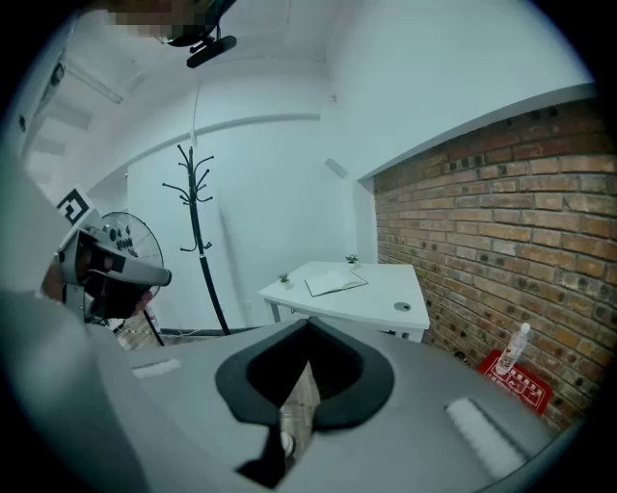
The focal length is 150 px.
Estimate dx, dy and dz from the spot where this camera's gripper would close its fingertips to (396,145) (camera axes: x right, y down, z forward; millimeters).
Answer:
(508, -605, 542)

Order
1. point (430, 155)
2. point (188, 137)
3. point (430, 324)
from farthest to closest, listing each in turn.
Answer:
point (188, 137) > point (430, 324) > point (430, 155)

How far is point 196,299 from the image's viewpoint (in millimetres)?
1252

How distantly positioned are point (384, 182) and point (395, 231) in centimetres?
40.5

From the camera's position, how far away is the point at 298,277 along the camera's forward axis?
933 millimetres

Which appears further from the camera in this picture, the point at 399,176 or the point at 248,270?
the point at 248,270

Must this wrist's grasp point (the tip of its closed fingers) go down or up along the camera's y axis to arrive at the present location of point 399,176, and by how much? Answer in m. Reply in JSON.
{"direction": "up", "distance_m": 0.523}

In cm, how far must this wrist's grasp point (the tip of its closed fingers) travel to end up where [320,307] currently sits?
52.1

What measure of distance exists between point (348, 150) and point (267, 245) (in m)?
1.132

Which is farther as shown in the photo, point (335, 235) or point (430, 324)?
point (335, 235)

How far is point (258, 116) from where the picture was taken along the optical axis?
107.3 centimetres

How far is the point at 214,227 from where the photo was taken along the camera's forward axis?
1.208m

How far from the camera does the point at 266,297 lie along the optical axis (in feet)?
2.441

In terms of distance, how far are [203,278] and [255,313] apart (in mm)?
627

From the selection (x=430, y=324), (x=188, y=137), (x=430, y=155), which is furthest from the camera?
(x=188, y=137)

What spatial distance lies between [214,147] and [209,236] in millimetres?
857

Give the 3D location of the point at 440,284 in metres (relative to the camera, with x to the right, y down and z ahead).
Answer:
(0.756, 0.229, 0.644)

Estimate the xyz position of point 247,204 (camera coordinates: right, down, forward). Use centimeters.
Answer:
(-53.5, -35.7, 123.1)

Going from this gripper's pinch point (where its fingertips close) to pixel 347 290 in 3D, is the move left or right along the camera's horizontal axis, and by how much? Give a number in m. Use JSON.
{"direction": "right", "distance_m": 0.208}

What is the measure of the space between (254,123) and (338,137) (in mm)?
843

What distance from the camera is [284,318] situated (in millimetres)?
1398

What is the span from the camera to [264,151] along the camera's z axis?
1.187m

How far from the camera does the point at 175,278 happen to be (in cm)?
118.6

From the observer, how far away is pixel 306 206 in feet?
4.296

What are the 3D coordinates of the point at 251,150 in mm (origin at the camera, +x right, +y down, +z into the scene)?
(-517, -869, 1167)

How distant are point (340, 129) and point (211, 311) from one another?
2.300 m
